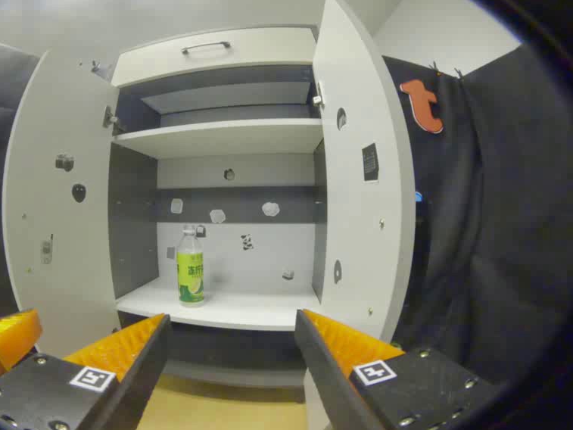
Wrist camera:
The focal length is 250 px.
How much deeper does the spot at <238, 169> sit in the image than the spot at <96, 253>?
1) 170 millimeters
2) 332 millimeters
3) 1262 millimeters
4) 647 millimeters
2)
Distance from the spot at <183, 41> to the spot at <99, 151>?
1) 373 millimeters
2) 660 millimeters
1)
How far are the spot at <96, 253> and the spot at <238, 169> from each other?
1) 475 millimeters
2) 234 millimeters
1)
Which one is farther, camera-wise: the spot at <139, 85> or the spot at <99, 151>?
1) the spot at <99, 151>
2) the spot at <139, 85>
2)
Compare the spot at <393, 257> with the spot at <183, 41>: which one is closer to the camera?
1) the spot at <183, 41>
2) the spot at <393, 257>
2)
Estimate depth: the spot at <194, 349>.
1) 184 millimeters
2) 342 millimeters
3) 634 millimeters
3)
